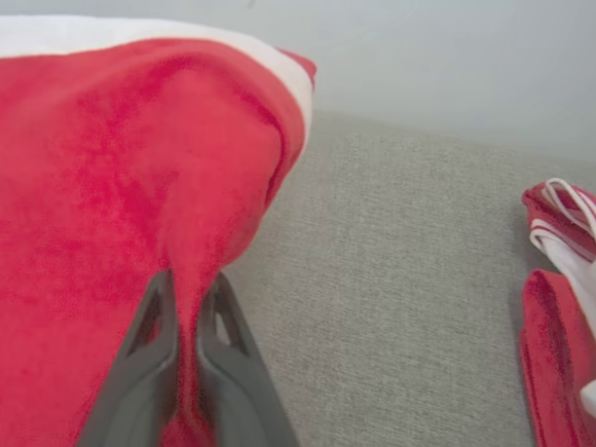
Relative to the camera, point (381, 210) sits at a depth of 20.4 cm.
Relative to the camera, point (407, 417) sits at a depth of 15.3 cm.
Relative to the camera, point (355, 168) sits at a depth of 21.7 cm.
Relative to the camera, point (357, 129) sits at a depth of 23.8 cm.
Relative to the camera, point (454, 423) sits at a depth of 15.7 cm.
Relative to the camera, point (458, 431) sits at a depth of 15.6 cm.
